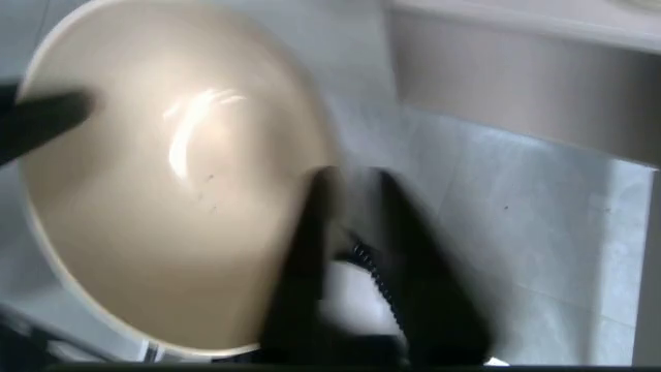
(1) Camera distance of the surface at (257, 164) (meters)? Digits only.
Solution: 0.183
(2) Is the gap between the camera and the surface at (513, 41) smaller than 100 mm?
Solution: No.
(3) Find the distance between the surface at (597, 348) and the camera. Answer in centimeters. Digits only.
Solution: 58.3
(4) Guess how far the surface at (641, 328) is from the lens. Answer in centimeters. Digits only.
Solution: 46.8
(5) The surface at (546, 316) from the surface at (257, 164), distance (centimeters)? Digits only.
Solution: 65.6
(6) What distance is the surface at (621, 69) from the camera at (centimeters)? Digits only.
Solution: 26.8
